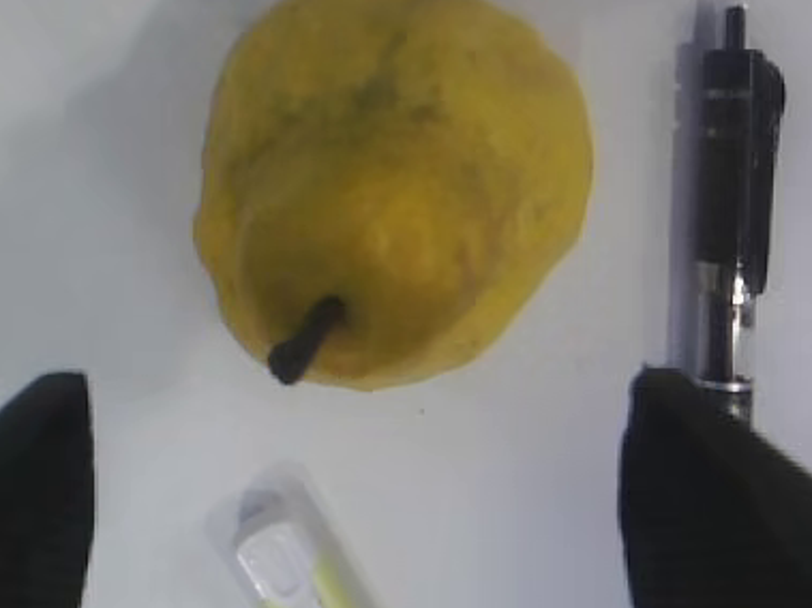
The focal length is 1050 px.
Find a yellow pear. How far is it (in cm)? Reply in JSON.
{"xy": [397, 187], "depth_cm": 13.7}
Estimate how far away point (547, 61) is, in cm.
17.4
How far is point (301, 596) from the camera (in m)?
0.21
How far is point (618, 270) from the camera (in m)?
0.22
